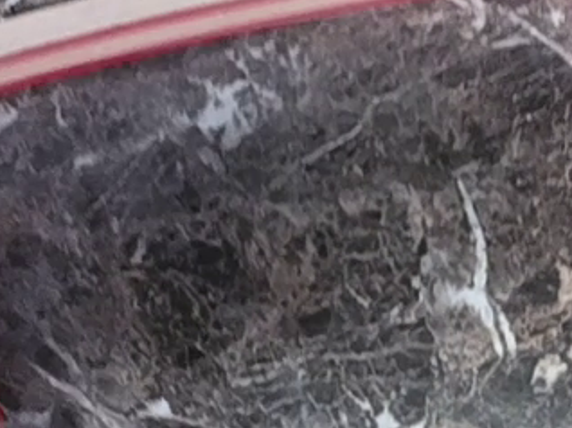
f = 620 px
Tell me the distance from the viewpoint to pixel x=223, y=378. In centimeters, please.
21.0

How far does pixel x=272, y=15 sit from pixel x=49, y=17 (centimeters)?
9.0

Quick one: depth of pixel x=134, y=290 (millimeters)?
215

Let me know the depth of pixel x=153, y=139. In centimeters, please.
22.9

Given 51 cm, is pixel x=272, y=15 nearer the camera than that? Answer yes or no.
Yes.

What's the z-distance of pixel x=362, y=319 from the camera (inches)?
8.6

